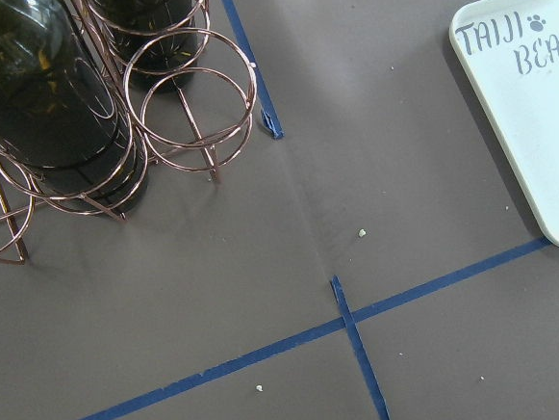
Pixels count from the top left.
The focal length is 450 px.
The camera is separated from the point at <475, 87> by 44.9 cm.
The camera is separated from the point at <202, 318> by 38.1 cm.
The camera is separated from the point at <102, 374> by 36.3 cm.
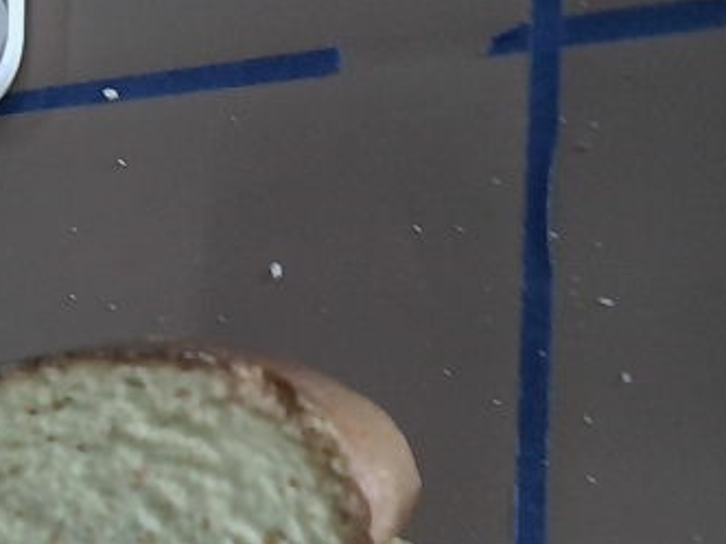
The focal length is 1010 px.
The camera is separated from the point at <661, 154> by 31.7 cm.
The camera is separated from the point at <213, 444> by 14.2 cm.
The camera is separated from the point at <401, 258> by 34.7 cm.
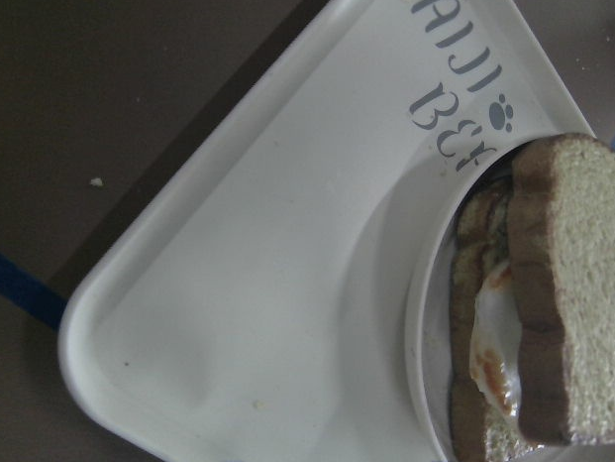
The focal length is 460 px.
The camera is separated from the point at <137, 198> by 16.6 cm.
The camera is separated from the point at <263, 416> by 18.8 cm.
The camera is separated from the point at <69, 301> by 15.1 cm.
